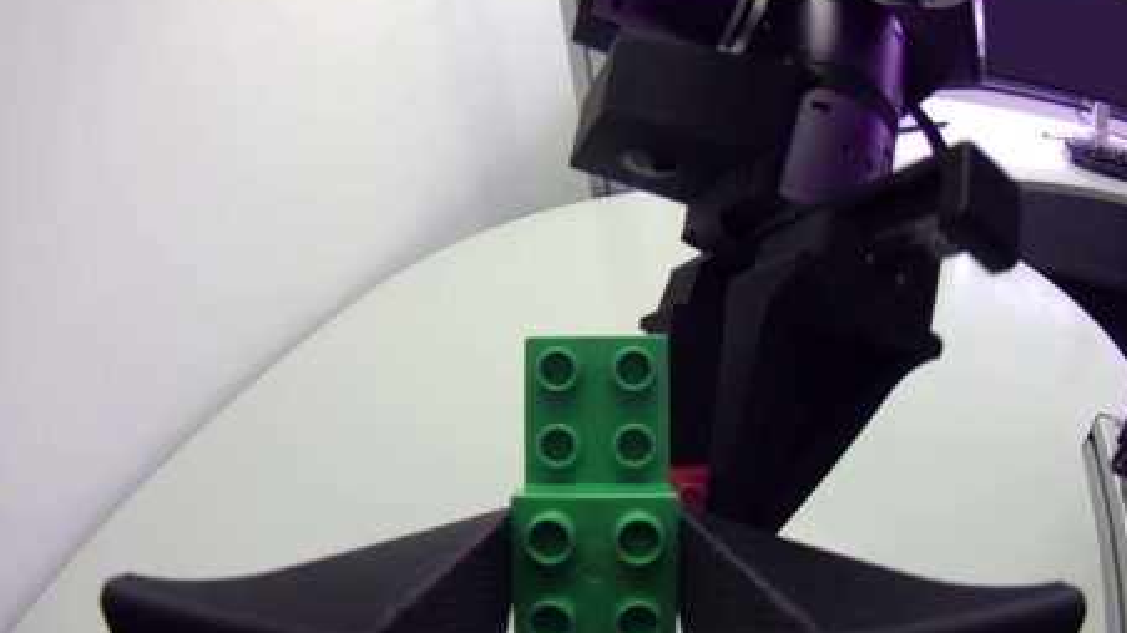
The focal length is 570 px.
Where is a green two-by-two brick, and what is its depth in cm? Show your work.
Location: (597, 499)
Edges: (517, 493), (674, 493)
Size in the image = 674 - 517 = 157 px
Physical size ≈ 3.0 cm
Depth = focal length * physical size / size in the image = 570 * 3.0 / 157 = 10.9 cm
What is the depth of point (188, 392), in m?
0.560
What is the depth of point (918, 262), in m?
0.116
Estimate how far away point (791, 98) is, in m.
0.142
